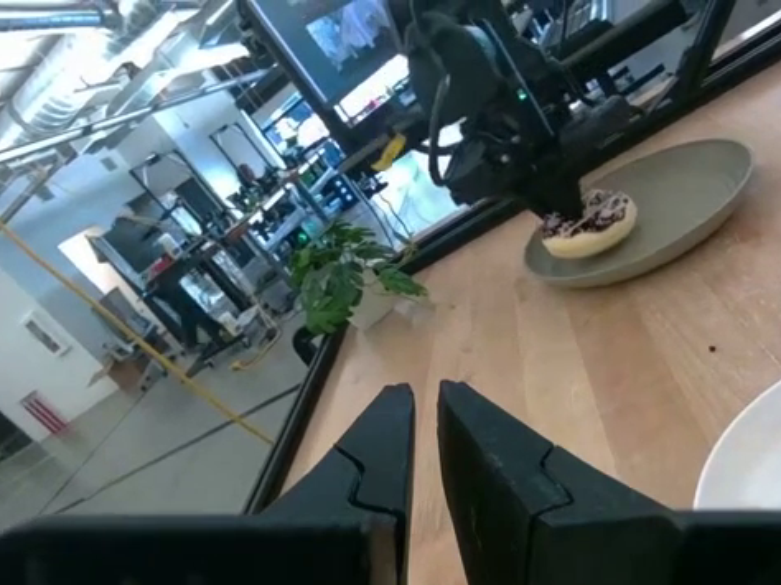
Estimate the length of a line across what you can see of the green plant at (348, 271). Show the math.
Physical size ≈ 12.5 cm
Edge pixels: (299, 290), (395, 253)
Apparent size = sqrt((395 - 299)^2 + (290 - 253)^2) = 103 px
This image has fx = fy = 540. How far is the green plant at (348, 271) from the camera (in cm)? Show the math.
Depth = focal length * physical size / apparent size = 540 * 12.5 / 103 = 65.5 cm
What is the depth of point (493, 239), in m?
0.638
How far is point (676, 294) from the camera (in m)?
0.357
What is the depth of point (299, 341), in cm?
73.8
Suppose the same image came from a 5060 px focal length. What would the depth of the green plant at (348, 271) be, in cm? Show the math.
Depth = focal length * physical size / apparent size = 5060 * 12.5 / 103 = 614.1 cm
